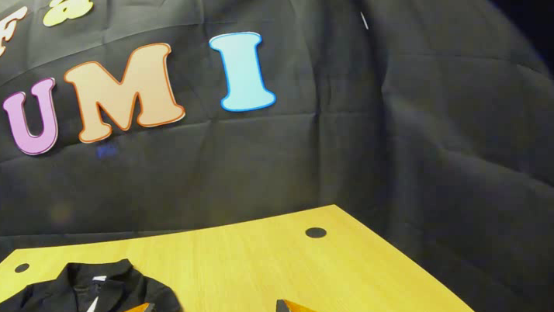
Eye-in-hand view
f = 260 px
- Determine whether the bare table located at (258,262) or the spot at pixel (104,178) is closer to the camera.
- the bare table located at (258,262)
- Determine whether the garment located at (66,301) or the spot at pixel (376,211) is closer to the camera.
- the garment located at (66,301)
- Determine whether the spot at pixel (278,117) or the spot at pixel (361,234) is closer to the camera.
- the spot at pixel (361,234)
- Tell me how far into the scene the spot at pixel (195,74) sits, measured from the camera.
- 71.4 cm
